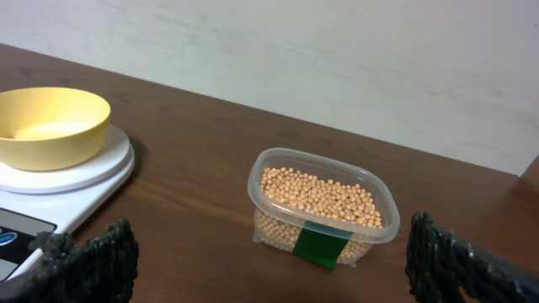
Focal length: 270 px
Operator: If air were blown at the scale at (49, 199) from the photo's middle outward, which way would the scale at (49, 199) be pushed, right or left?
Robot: left
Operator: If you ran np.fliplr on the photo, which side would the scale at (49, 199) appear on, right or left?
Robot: right
